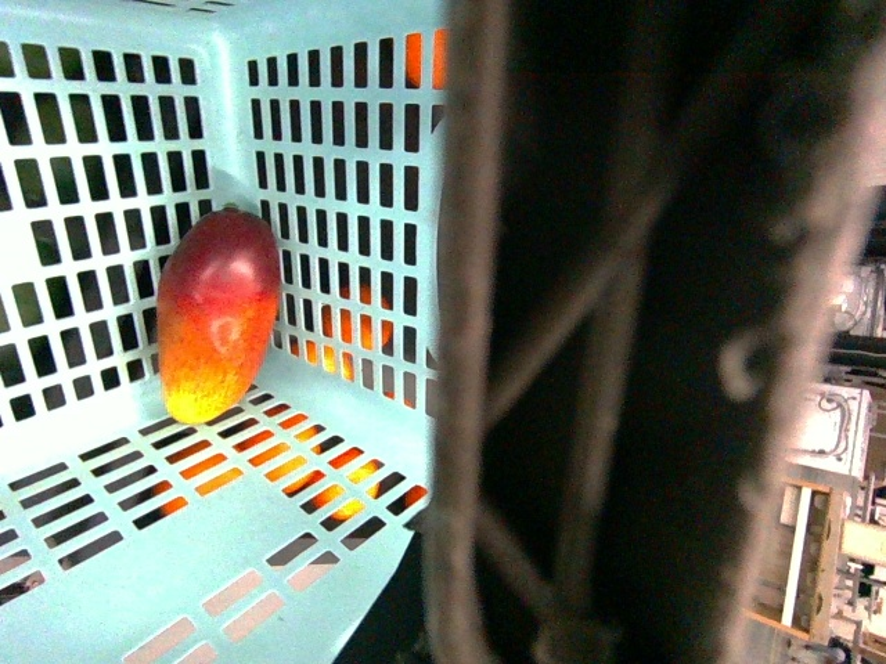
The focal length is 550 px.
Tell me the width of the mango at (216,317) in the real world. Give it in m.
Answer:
0.059 m
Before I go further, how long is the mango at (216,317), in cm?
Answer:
10.9 cm
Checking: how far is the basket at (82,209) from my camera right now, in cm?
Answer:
25.3 cm
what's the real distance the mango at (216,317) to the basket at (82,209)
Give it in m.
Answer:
0.076 m
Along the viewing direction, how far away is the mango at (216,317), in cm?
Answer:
27.8 cm
